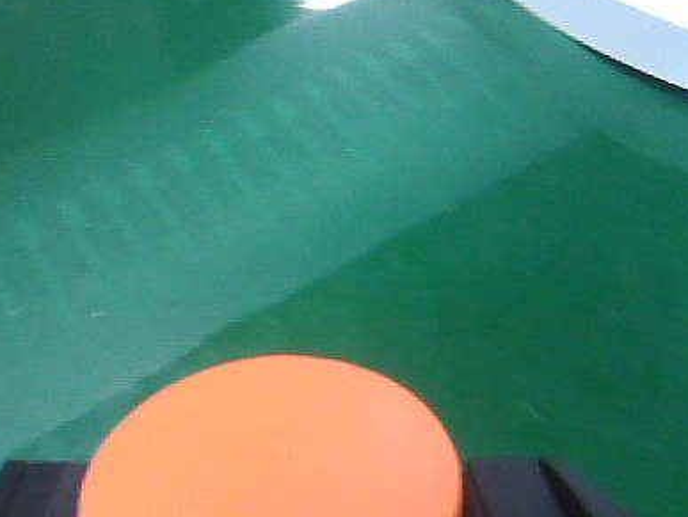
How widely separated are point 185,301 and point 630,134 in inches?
8.93

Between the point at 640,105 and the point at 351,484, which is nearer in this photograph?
the point at 351,484

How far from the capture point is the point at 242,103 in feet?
1.439

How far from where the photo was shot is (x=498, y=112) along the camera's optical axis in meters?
0.439

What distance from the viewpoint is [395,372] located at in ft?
1.100

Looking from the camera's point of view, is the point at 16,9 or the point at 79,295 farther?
the point at 16,9

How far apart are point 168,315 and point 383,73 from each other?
0.602 ft

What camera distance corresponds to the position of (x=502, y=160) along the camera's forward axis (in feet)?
1.364

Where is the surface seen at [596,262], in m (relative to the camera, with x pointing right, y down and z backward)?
(0.105, 0.002, -0.376)

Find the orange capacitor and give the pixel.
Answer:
[271,498]

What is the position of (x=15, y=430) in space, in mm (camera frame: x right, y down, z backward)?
(-119, 63, -311)

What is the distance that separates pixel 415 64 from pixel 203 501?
393 mm

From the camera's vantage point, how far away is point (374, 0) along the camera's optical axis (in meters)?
0.500

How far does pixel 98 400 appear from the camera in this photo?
321mm

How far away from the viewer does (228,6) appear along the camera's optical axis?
494mm

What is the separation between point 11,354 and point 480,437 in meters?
0.180

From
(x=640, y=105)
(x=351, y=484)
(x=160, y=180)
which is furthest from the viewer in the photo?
(x=640, y=105)

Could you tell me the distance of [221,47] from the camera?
46.9 cm
